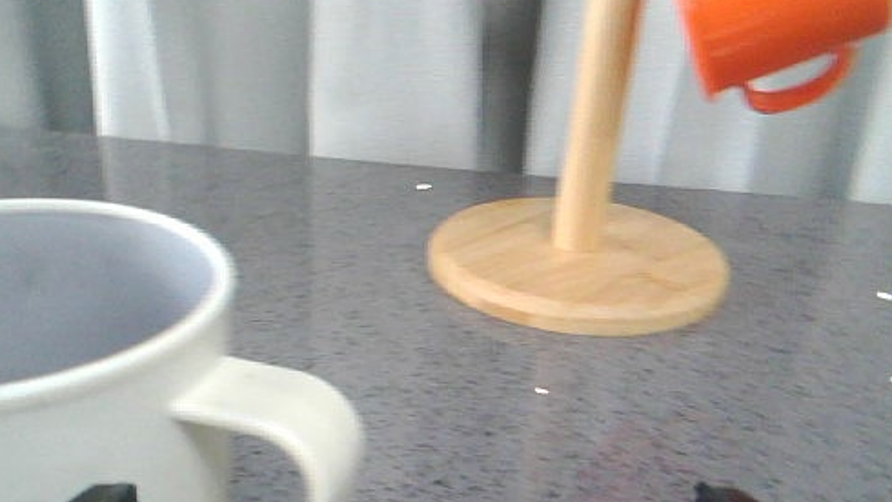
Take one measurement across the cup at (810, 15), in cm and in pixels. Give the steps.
Physical size ≈ 7.2 cm
Edges: (683, 15), (891, 15)
Size in pixels = 891 - 683 = 208 px
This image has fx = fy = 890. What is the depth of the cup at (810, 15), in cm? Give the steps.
Distance = focal length · physical size / size in pixels = 890 · 7.2 / 208 = 30.8 cm
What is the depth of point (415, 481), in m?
0.27
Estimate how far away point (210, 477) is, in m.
0.15
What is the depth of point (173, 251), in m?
0.17
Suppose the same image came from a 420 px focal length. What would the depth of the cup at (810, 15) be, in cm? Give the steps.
Distance = focal length · physical size / size in pixels = 420 · 7.2 / 208 = 14.5 cm
